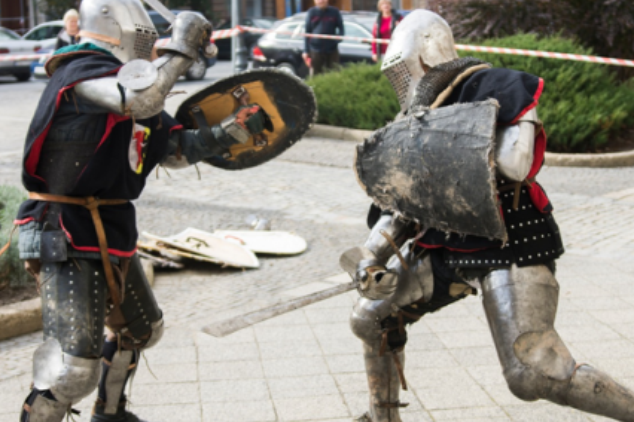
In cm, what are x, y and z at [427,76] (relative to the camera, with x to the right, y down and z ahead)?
(39, -47, 358)

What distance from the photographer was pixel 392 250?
363 cm

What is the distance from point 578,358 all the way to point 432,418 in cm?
96

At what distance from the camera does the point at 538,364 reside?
341 cm

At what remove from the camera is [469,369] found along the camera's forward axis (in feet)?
16.0

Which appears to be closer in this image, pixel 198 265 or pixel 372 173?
pixel 372 173

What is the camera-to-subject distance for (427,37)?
3630mm

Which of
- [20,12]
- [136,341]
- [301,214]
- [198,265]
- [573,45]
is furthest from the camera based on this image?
[20,12]

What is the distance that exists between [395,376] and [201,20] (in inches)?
60.6

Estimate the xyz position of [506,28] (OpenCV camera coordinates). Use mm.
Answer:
(2488, -2388, 13450)

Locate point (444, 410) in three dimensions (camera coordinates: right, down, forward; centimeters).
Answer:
(53, 83, 439)

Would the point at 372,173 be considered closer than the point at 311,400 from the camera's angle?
Yes

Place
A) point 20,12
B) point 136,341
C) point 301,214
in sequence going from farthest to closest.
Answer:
point 20,12 → point 301,214 → point 136,341

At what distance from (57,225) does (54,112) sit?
15.3 inches

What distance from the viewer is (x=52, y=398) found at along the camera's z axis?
354 centimetres

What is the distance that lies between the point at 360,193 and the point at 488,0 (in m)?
5.17

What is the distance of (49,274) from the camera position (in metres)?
3.63

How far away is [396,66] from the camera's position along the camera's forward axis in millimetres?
3677

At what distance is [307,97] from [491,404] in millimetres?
1519

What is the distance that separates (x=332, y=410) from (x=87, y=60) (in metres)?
1.82

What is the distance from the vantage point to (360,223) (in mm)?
8238

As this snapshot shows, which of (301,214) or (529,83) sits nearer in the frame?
(529,83)

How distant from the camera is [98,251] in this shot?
3.62m
